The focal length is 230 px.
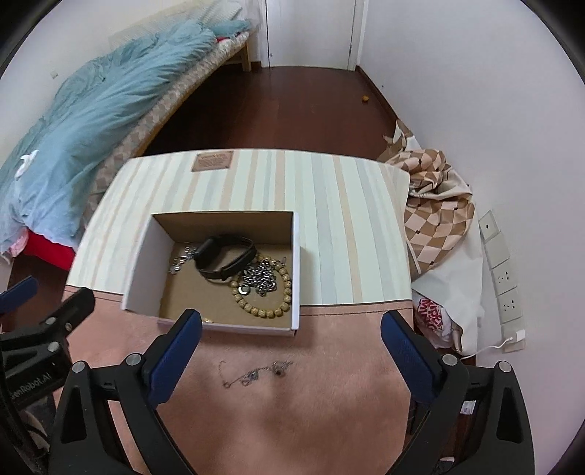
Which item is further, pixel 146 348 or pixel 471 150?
pixel 471 150

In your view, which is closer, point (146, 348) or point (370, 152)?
point (146, 348)

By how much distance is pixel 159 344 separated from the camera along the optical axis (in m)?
0.073

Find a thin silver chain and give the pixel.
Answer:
(181, 258)

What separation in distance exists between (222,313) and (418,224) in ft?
2.031

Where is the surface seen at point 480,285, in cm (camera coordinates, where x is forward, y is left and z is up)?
(50.2, -58.2, -11.3)

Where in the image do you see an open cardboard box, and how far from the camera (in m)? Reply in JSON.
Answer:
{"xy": [141, 270], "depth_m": 0.214}

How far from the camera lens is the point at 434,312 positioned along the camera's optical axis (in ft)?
1.633

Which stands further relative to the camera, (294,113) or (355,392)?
(294,113)

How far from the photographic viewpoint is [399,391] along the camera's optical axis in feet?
0.672

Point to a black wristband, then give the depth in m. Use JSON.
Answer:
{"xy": [225, 256], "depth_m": 0.284}

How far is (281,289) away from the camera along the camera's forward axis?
0.264 metres

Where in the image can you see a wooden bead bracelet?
(269, 313)

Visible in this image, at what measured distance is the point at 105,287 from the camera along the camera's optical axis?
0.261 meters

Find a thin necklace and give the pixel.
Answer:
(256, 372)

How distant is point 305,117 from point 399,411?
4.620ft

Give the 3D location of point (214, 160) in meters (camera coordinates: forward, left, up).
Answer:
(0.373, 0.139, 0.161)

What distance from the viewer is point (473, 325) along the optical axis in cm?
44.4

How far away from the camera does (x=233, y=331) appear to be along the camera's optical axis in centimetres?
21.2

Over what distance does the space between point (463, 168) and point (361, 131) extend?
2.252ft

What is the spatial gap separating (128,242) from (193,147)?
0.993m

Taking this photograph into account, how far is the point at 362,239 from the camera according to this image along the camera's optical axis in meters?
0.298
